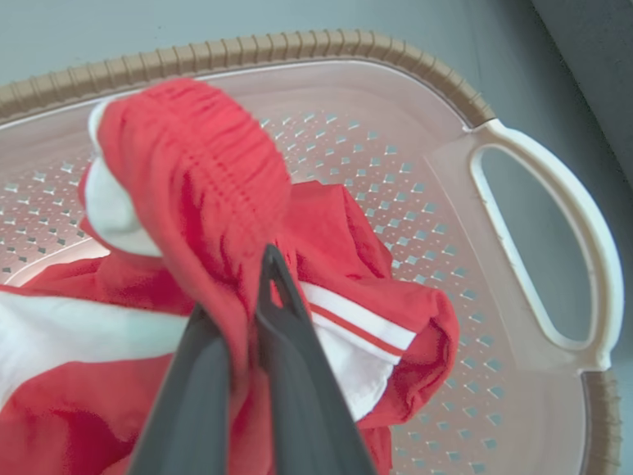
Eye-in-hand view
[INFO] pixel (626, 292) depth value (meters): 0.409
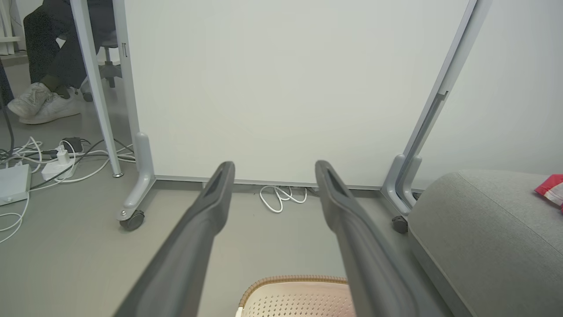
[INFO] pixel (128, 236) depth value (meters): 0.625
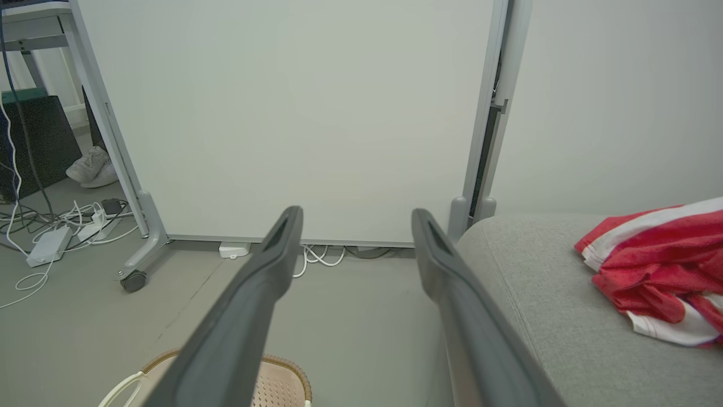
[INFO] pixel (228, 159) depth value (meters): 0.758
